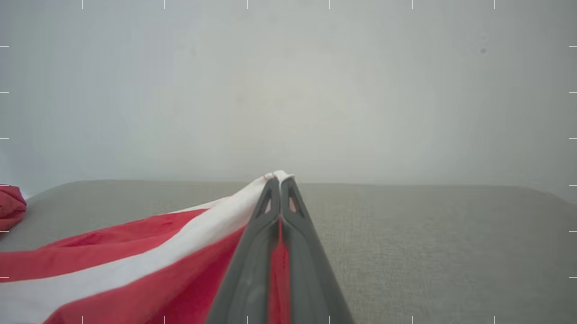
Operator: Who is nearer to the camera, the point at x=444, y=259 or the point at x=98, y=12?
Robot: the point at x=444, y=259
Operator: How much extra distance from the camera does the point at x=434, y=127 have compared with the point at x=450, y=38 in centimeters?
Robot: 7.3 centimeters
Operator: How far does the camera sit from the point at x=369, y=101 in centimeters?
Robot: 46.6 centimeters
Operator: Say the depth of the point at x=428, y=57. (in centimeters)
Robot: 40.9 centimeters
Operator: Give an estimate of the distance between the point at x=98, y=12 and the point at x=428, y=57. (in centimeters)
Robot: 75.1 centimeters
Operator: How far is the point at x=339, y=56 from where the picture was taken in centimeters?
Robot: 44.1 centimeters
